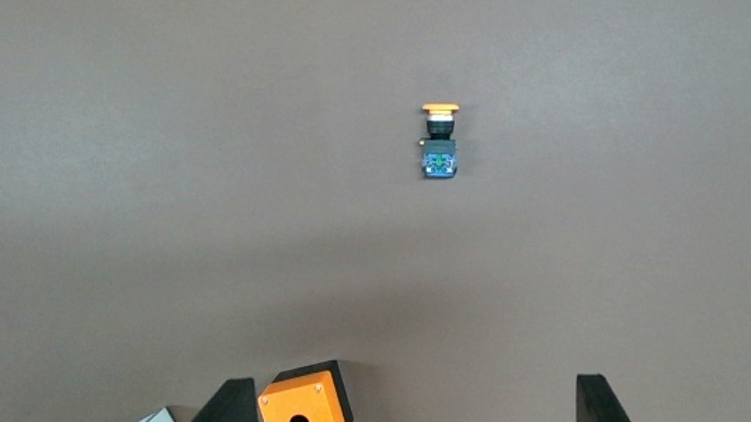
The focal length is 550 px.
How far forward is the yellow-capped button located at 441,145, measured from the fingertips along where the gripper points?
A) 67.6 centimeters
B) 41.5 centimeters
B) 41.5 centimeters
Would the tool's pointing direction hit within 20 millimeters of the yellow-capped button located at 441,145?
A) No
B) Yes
A) No
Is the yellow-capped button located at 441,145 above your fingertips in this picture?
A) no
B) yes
B) yes
